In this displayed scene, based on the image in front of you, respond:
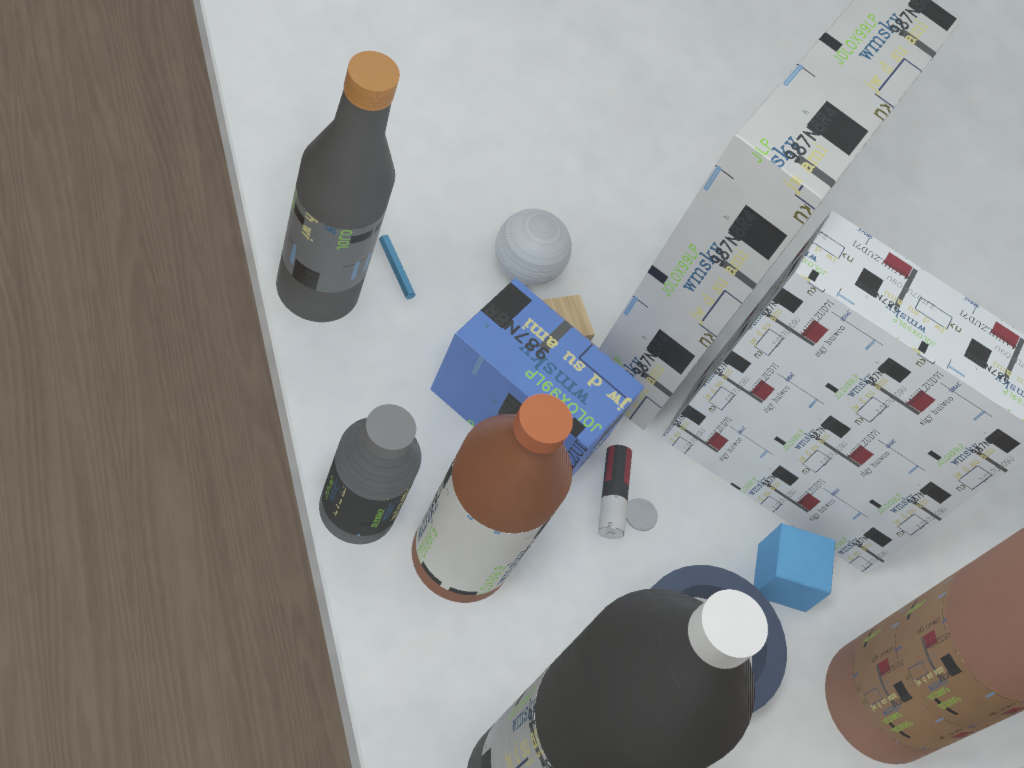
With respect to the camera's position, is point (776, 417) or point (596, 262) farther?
point (596, 262)

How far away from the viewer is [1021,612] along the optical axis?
723mm

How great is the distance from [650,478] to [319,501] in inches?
9.37

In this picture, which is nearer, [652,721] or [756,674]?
[652,721]

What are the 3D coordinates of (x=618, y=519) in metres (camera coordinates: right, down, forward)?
(0.073, 0.092, 0.917)

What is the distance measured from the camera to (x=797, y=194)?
74.5cm

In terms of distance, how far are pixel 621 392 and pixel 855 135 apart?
230mm

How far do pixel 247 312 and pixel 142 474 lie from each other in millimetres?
278

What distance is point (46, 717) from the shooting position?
1.523 metres

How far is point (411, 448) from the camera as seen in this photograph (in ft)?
2.649

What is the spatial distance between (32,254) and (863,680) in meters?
1.320

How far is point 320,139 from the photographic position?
2.700 ft

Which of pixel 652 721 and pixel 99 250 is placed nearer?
pixel 652 721

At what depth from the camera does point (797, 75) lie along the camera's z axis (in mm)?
778

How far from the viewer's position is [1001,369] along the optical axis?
2.610 feet

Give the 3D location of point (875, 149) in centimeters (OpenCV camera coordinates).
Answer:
(31.9, -20.6, 118.2)

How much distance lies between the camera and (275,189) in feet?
3.265
